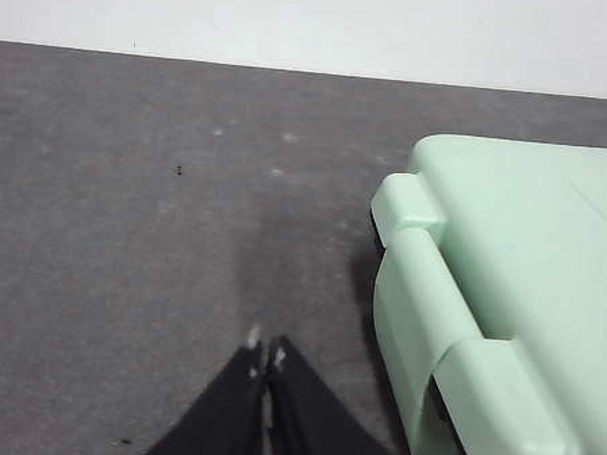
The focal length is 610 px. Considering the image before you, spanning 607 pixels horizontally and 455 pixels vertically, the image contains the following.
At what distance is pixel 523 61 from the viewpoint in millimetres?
735

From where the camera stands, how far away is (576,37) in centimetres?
72.5

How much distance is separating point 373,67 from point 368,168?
25.5 cm

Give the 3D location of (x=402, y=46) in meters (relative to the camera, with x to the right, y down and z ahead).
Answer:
(0.113, -0.208, 0.712)

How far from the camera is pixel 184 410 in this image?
0.901 feet

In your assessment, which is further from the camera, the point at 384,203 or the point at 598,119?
the point at 598,119

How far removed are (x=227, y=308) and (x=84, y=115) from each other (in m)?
0.28

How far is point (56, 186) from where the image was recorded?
0.42 m

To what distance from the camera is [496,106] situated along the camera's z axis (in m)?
0.68

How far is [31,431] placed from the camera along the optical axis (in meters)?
0.25

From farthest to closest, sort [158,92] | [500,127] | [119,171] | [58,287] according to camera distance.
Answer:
[500,127] → [158,92] → [119,171] → [58,287]

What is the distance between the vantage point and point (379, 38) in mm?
704

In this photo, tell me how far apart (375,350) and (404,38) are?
48.0 centimetres

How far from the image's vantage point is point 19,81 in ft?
1.85

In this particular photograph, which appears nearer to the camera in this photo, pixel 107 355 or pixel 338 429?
pixel 338 429

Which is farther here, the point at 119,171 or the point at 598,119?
the point at 598,119

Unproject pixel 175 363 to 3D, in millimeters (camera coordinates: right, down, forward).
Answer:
(-62, 66, 297)

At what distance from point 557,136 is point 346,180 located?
268 millimetres

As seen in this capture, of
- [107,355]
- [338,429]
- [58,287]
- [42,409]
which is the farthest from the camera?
[58,287]

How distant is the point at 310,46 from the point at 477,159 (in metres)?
0.42

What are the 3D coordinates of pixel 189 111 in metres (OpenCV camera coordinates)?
(-0.105, -0.107, 0.559)

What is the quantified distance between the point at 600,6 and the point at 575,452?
2.187 ft

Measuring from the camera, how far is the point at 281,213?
429 millimetres
